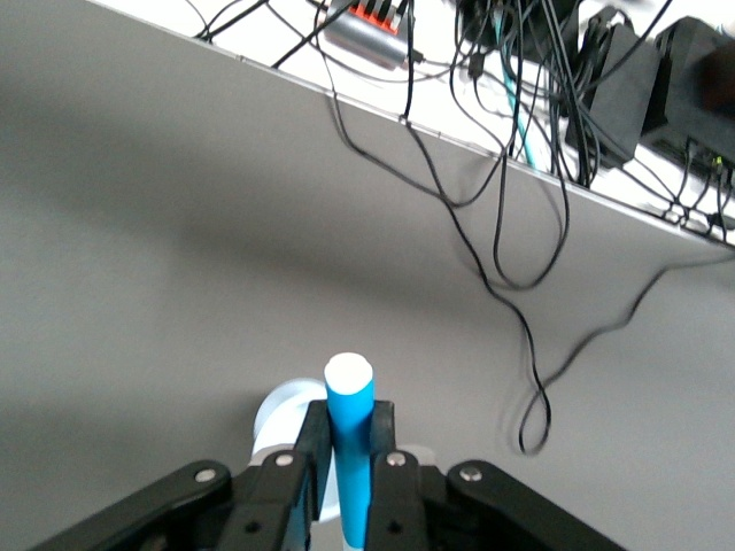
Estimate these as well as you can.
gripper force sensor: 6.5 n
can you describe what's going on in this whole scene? a black robot gripper is holding a blue cylinder with a white end, and there's a round white object just behind it. the background is a plain grey surface, with a tangle of black cables hanging over it from a bright white area at the top. some dark boxy devices sit up there among the cables.
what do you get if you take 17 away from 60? 60 minus 17 is 43.
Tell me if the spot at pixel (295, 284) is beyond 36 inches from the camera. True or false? false
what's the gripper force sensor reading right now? the gripper force sensor reads 6.5 n.
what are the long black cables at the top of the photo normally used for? they're normally used to carry power or data between devices.
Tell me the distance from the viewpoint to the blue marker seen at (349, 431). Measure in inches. ~5.8 inches
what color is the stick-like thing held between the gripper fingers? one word blue
